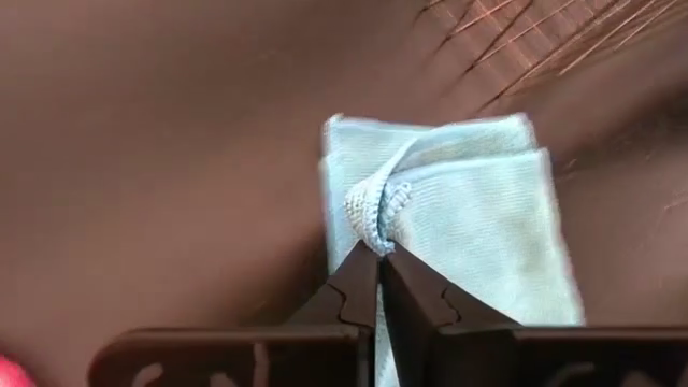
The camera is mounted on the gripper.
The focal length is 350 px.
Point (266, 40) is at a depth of 19 cm.
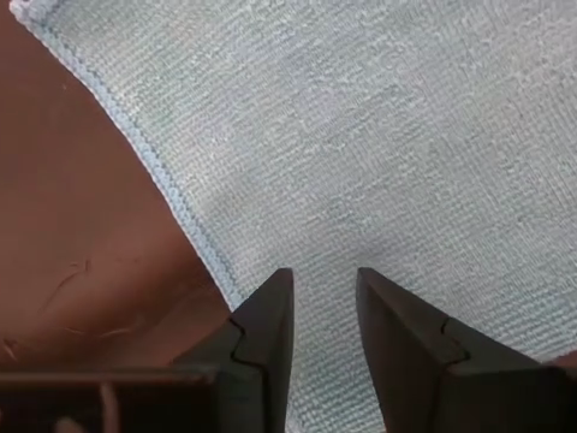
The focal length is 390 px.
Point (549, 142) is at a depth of 10 cm.
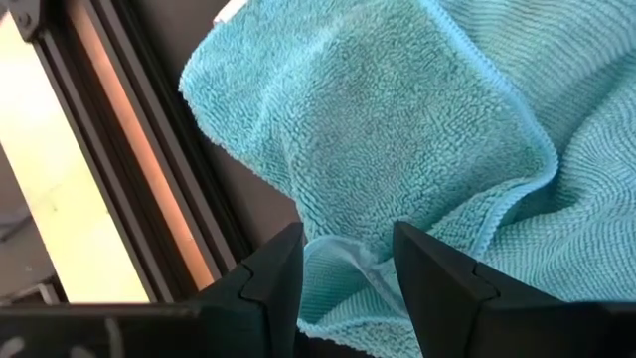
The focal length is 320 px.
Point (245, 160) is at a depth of 14 cm.
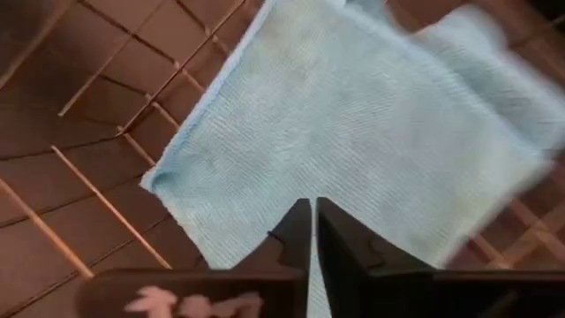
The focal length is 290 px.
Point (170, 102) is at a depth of 16 cm.
